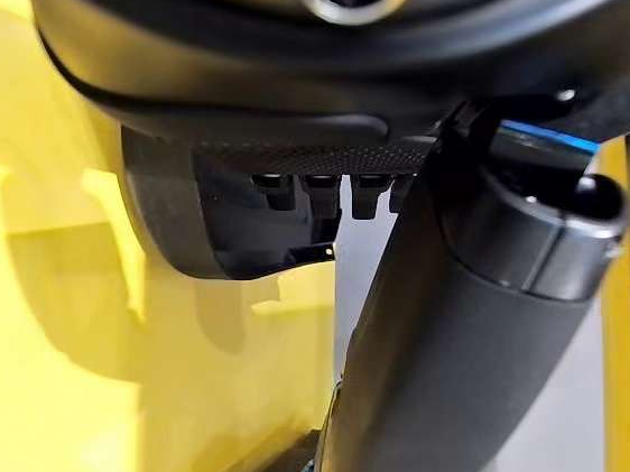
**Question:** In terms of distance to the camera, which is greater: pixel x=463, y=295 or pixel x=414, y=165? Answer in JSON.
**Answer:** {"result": "pixel x=414, y=165"}

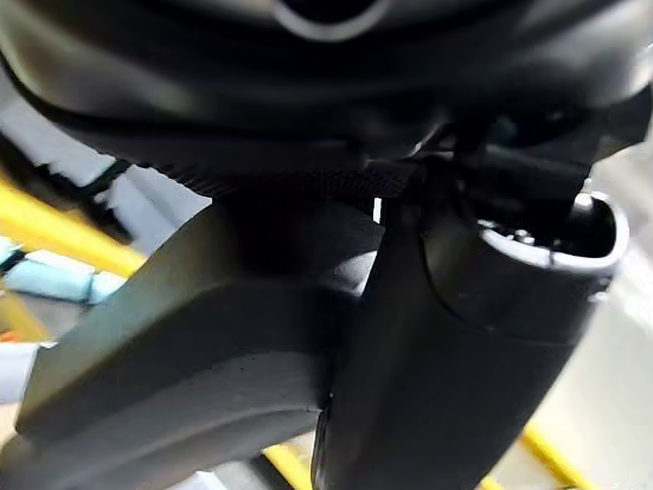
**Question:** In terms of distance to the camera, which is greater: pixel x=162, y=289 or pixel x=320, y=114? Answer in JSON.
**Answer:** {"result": "pixel x=162, y=289"}

